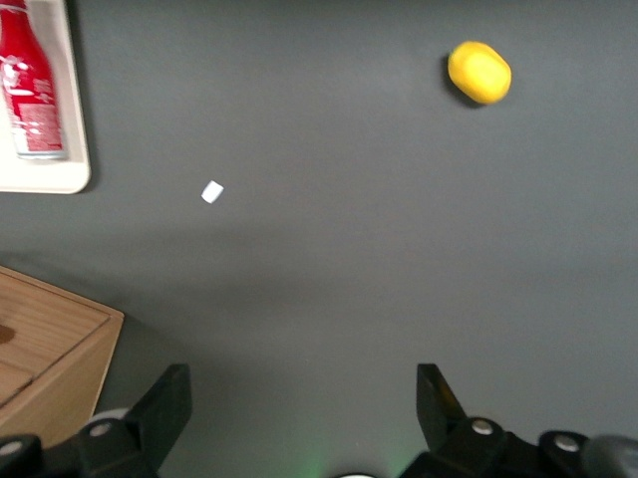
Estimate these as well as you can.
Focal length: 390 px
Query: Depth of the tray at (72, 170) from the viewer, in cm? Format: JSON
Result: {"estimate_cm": 51.7}
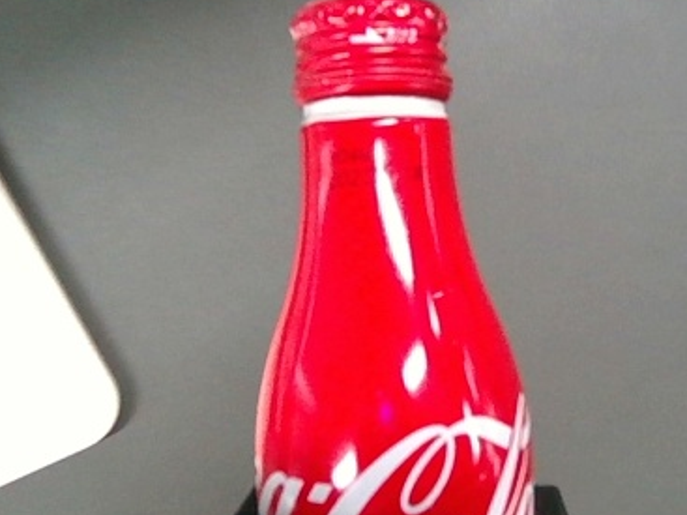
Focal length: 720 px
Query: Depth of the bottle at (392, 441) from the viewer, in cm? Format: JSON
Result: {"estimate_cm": 10.9}
